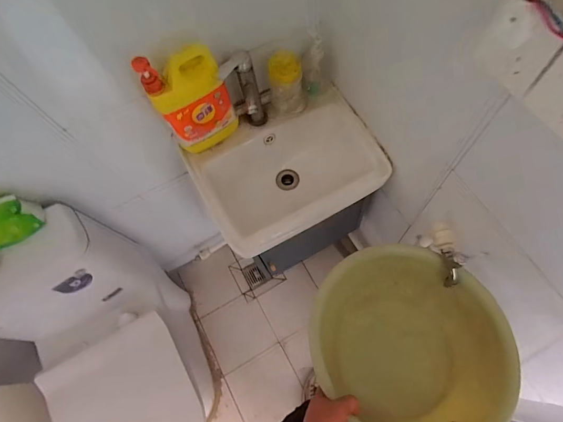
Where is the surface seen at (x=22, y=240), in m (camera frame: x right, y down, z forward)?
(-0.568, 0.067, 0.780)

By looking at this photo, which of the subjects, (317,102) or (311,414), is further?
(317,102)

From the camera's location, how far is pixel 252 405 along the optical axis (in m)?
1.270

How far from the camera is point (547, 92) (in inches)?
13.93

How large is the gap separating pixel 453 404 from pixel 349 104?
0.704 meters

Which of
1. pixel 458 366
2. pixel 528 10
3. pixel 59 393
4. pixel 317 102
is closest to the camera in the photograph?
pixel 528 10

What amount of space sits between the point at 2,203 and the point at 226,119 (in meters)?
0.497

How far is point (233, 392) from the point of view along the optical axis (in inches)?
51.24

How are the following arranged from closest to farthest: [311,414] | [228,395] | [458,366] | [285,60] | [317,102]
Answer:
[311,414] → [458,366] → [285,60] → [317,102] → [228,395]

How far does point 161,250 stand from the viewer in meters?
1.203

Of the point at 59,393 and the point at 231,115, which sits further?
the point at 59,393

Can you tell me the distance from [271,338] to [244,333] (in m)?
0.118

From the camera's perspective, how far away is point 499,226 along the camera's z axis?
544 millimetres

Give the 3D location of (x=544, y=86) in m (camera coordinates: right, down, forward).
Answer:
(0.300, -0.141, 0.353)

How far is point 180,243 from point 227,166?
537 millimetres

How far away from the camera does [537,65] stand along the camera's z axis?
34.8 centimetres

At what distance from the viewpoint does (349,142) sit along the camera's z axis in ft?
2.681

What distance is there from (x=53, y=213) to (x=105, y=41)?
20.94 inches

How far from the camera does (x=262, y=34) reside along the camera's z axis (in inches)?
34.96

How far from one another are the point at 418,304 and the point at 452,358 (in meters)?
0.122

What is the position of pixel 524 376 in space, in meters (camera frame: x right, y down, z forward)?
(0.557, 0.377, 0.703)

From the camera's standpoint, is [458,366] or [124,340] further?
[124,340]

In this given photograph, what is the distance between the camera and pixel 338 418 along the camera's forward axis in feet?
1.525
